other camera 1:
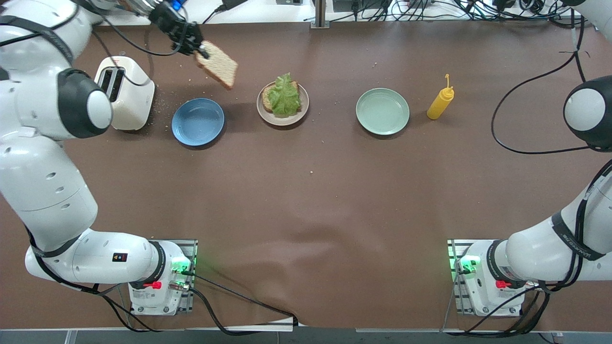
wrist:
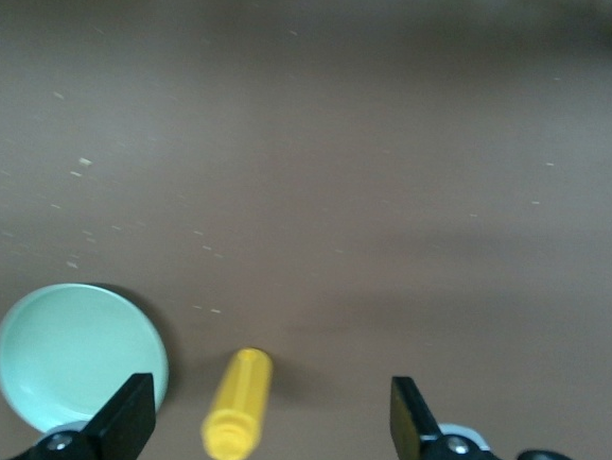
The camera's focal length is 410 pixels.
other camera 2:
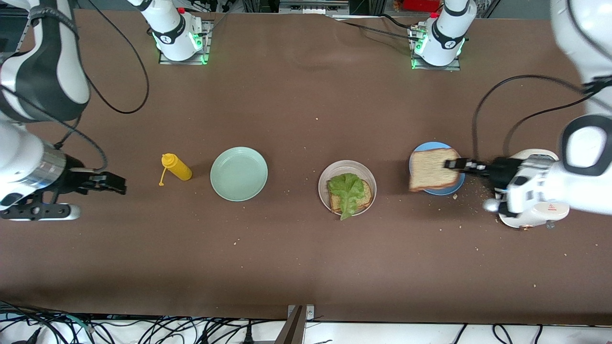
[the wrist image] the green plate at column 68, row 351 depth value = 0.491 meters
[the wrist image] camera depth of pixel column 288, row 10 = 0.446 meters
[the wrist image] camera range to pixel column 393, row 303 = 0.487 meters
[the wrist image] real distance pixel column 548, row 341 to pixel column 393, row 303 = 0.197 meters
